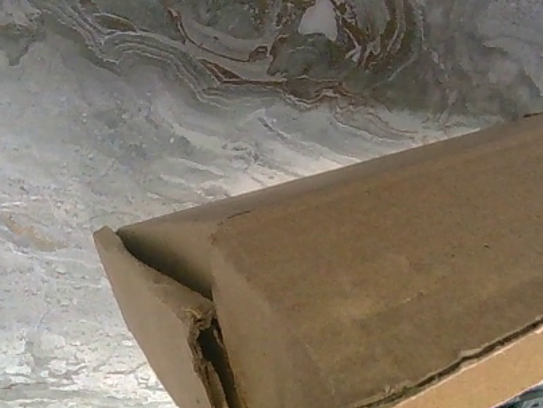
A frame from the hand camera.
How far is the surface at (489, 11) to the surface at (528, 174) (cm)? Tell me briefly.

Best guess: 19.0 centimeters.

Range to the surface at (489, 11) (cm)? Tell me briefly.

The surface at (489, 11) sits about 29.4 centimeters away.

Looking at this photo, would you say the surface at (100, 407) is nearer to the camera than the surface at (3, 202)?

no

